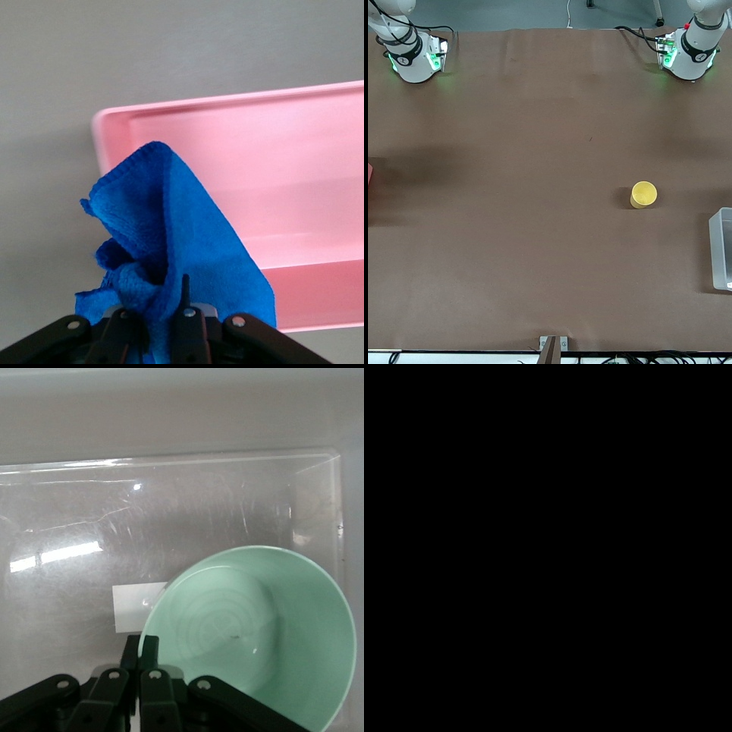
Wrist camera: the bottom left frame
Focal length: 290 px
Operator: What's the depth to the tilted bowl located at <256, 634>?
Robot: 8.1 inches.
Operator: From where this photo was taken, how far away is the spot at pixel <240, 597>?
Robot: 8.1 inches.
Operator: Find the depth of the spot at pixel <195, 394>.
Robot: 5.4 inches.
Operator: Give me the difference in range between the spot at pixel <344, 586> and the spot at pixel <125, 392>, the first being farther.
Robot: 4.0 inches.
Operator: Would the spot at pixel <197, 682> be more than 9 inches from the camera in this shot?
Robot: No.
